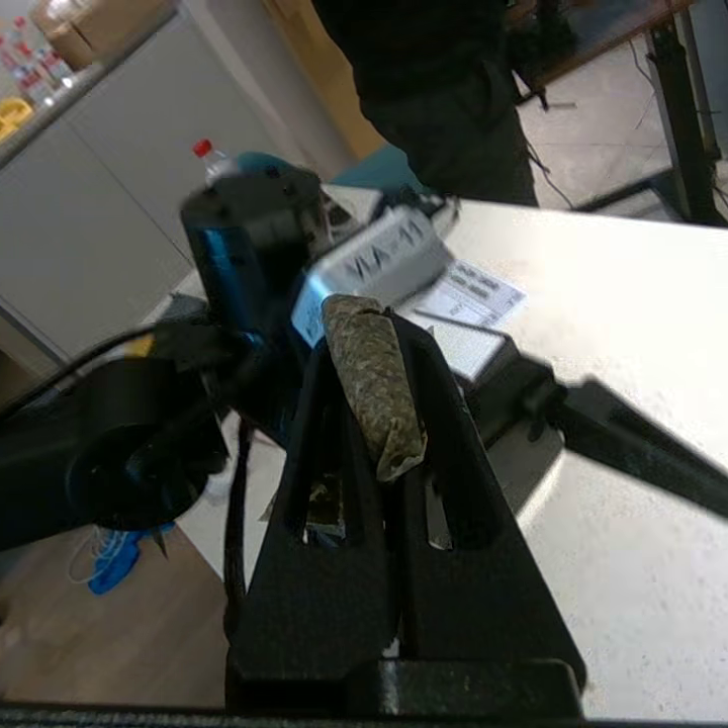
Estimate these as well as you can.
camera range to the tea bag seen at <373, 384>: 10.5 centimetres
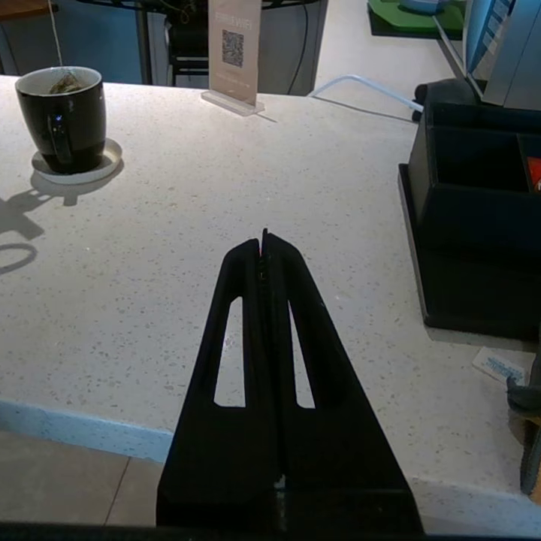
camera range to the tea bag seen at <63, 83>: 52.0 centimetres
